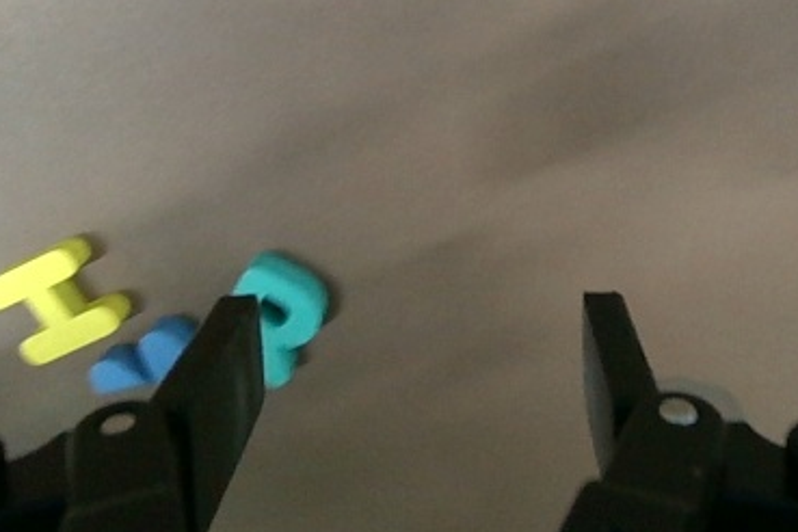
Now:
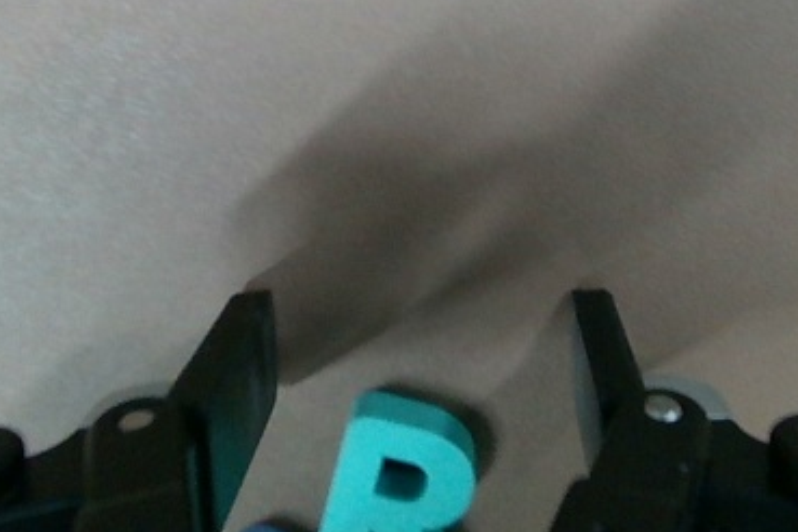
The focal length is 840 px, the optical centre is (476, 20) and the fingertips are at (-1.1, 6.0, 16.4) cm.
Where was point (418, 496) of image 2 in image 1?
[282, 324]
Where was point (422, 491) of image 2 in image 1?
[284, 321]
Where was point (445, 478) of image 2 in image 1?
[301, 316]
